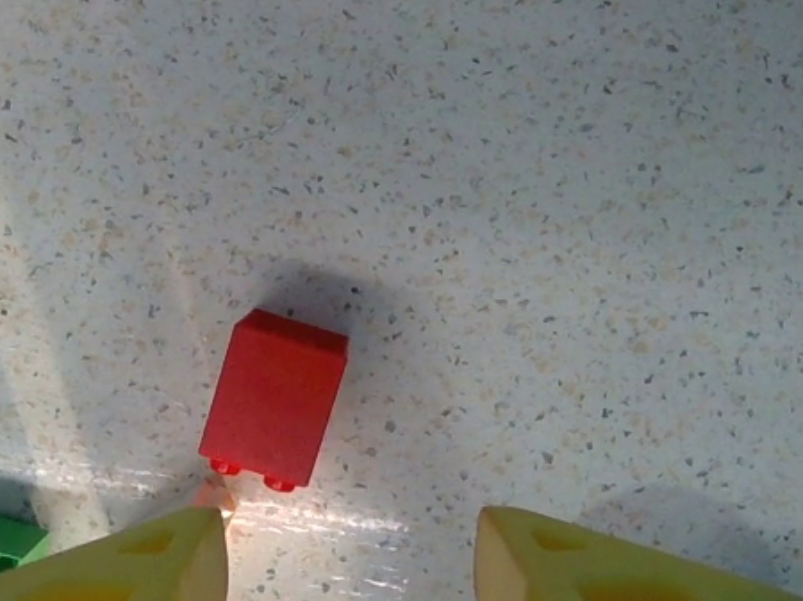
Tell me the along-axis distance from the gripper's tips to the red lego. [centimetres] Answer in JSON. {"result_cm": 8.7}
